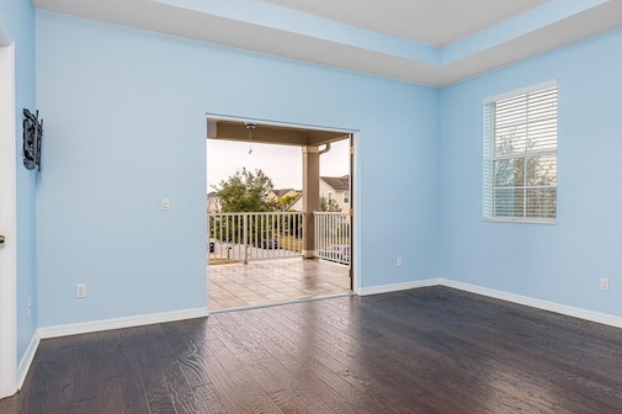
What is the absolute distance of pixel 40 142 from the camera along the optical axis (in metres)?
3.13

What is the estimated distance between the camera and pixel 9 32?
2.31m

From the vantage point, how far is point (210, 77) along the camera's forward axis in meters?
3.94

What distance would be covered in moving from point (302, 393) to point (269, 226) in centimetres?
561

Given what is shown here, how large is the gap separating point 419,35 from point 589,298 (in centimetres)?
304

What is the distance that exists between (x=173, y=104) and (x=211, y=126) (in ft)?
9.61

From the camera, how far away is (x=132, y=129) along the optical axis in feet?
11.9

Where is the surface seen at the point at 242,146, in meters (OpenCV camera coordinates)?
(-1.64, -1.45, 9.75)

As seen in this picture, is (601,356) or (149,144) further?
(149,144)

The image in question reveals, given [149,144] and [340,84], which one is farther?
[340,84]

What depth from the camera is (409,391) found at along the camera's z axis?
93.6 inches

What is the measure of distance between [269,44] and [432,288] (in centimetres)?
345

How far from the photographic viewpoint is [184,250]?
151 inches

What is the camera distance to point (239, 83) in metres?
4.08

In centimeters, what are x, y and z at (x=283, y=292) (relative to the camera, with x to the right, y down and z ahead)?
(-33, 104, 499)

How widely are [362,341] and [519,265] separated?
2216mm

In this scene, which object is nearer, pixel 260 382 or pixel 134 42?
pixel 260 382

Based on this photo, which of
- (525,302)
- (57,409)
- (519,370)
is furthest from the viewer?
(525,302)

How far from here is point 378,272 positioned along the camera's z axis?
4.94 m

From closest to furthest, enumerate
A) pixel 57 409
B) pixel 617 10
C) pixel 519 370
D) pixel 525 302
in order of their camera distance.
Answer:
1. pixel 57 409
2. pixel 519 370
3. pixel 617 10
4. pixel 525 302

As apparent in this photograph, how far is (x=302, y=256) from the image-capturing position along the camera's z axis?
26.7 feet

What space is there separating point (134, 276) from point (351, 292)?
8.01ft

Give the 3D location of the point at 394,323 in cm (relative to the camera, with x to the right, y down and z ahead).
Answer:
(76, 106, 370)
